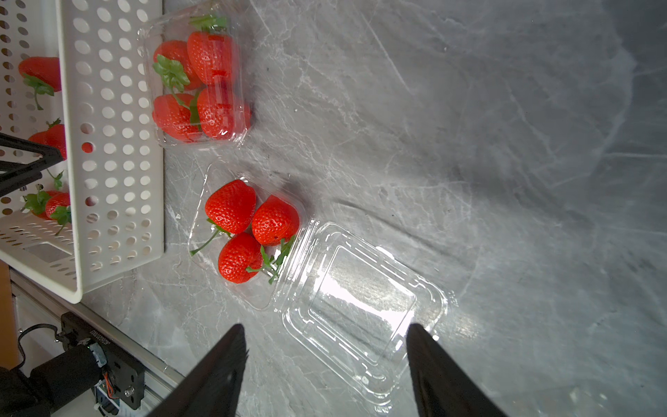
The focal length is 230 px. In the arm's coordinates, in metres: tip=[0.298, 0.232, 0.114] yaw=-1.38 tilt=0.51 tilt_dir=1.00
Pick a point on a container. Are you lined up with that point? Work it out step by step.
Container: pixel (348, 299)
Where the gripper would land: (375, 256)
Offset right in the picture ≈ -0.022 m
Offset up in the picture ≈ -0.039 m
Picture right, in the arm's axes = (cos(yaw), sin(yaw)) = (cos(-1.38), sin(-1.38)) = (0.190, -0.982)
Picture up, in the arm's axes = (-sin(yaw), cos(yaw)) = (0.982, 0.190)
Move = offset right × picture right + offset up × picture up = -0.022 × (0.190, -0.982) + (-0.039) × (0.982, 0.190) = (-0.042, 0.014) m
Target = tip + move = (0.298, 0.232) + (-0.042, 0.014) = (0.256, 0.246) m
Length of the move = √((-0.042)² + 0.014²) = 0.044 m
Lined up (within 0.02 m)? 0.044 ≥ 0.02, so no
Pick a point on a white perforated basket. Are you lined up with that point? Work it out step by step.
White perforated basket: pixel (84, 31)
Where the gripper would land: (375, 256)
Offset right in the picture ≈ -0.226 m
Offset up in the picture ≈ 0.166 m
Picture right, in the arm's axes = (cos(yaw), sin(yaw)) = (cos(-1.38), sin(-1.38)) = (0.190, -0.982)
Picture up, in the arm's axes = (-sin(yaw), cos(yaw)) = (0.982, 0.190)
Move = offset right × picture right + offset up × picture up = -0.226 × (0.190, -0.982) + 0.166 × (0.982, 0.190) = (0.120, 0.253) m
Target = tip + move = (0.298, 0.232) + (0.120, 0.253) = (0.418, 0.485) m
Length of the move = √(0.120² + 0.253²) = 0.280 m
Lined up (within 0.02 m)? 0.280 ≥ 0.02, so no
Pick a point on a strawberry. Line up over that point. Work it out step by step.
Strawberry: pixel (239, 256)
Where the gripper would land: (375, 256)
Offset right in the picture ≈ -0.112 m
Offset up in the picture ≈ -0.006 m
Picture right, in the arm's axes = (cos(yaw), sin(yaw)) = (cos(-1.38), sin(-1.38)) = (0.190, -0.982)
Picture up, in the arm's axes = (-sin(yaw), cos(yaw)) = (0.982, 0.190)
Move = offset right × picture right + offset up × picture up = -0.112 × (0.190, -0.982) + (-0.006) × (0.982, 0.190) = (-0.027, 0.109) m
Target = tip + move = (0.298, 0.232) + (-0.027, 0.109) = (0.271, 0.341) m
Length of the move = √((-0.027)² + 0.109²) = 0.112 m
Already lined up (within 0.02 m)? 0.112 ≥ 0.02, so no
